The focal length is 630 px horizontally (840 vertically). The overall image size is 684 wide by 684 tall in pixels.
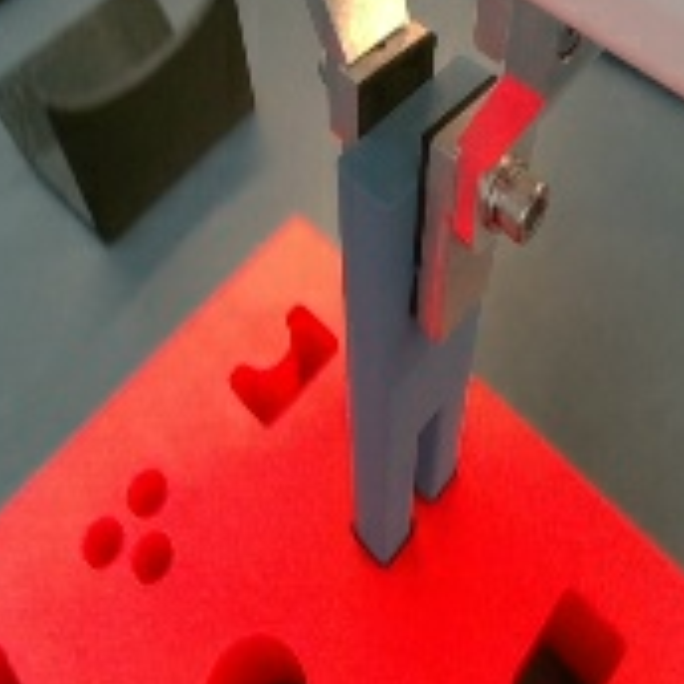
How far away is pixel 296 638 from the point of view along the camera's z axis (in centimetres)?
20.3

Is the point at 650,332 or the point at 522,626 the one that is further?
the point at 650,332

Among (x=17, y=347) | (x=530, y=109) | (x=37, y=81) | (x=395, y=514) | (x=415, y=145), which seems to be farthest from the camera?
(x=37, y=81)

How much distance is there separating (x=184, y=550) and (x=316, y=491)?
0.160 feet

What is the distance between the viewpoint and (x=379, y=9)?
4.67 inches

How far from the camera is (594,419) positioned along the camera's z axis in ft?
0.93

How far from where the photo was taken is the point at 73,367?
32.6 cm

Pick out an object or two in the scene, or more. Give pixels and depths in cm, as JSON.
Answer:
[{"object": "red board", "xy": [117, 674], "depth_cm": 20.3}]

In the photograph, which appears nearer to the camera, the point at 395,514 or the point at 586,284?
the point at 395,514

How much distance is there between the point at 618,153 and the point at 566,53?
0.30m

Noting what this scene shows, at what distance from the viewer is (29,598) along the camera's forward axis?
0.715 ft

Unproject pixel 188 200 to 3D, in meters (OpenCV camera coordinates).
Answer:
(-0.089, -0.062, 0.374)

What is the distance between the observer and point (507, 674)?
0.624 ft

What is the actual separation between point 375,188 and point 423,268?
17 mm

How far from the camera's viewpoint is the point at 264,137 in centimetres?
39.3

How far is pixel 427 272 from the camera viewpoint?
0.406 ft

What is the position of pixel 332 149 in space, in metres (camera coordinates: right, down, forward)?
(-0.005, -0.087, 0.382)

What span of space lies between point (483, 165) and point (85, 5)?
46.3 centimetres
